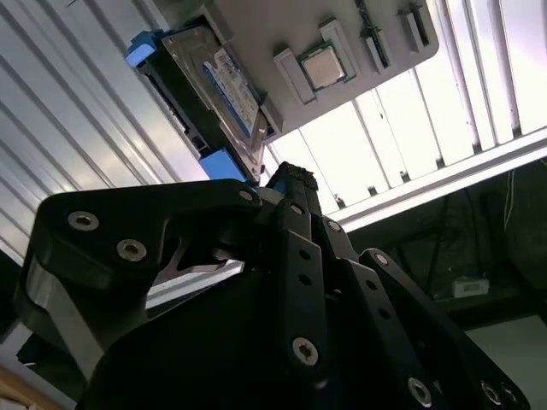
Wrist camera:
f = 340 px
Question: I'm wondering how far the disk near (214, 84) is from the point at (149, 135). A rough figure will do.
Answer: Approx. 184 mm

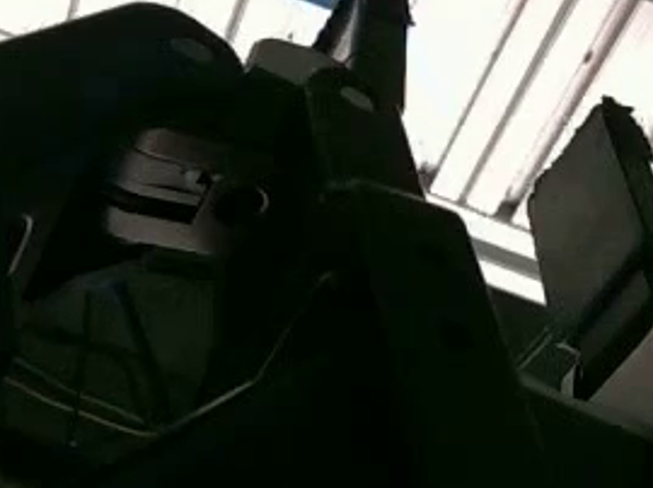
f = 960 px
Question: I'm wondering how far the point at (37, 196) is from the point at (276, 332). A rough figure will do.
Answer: Approx. 27 mm

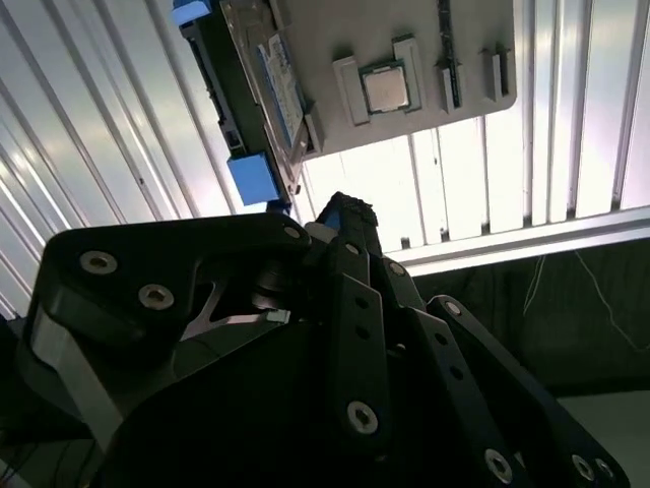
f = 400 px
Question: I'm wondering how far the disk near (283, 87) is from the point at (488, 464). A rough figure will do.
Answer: Approx. 243 mm

